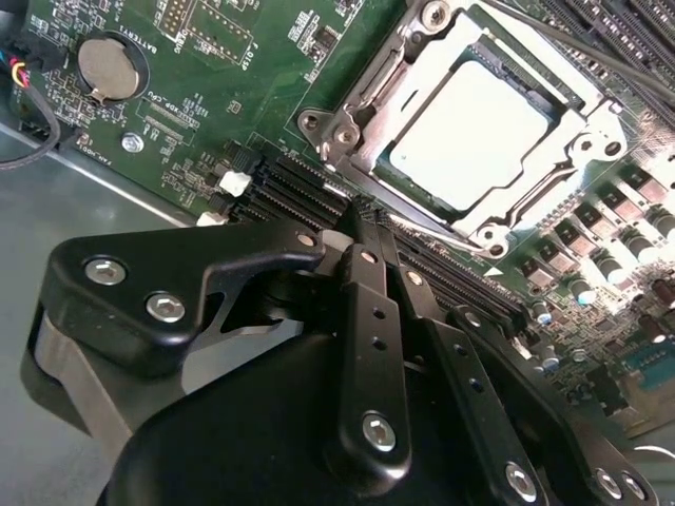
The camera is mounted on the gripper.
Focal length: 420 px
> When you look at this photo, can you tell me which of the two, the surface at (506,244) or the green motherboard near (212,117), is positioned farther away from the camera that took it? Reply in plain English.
Between the surface at (506,244) and the green motherboard near (212,117), the greater distance from the camera belongs to the surface at (506,244).
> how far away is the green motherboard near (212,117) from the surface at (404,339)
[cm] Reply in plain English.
Going straight from the surface at (404,339) to the green motherboard near (212,117) covers 10.6cm.
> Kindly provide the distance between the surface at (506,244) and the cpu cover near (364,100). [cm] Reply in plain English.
The 3D distance between the surface at (506,244) and the cpu cover near (364,100) comes to 8.7cm.
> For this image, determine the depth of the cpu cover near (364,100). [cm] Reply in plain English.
The photo places the cpu cover near (364,100) at a depth of 14.0cm.
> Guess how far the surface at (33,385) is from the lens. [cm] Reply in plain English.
From where the picture was taken, the surface at (33,385) is about 7.7cm away.
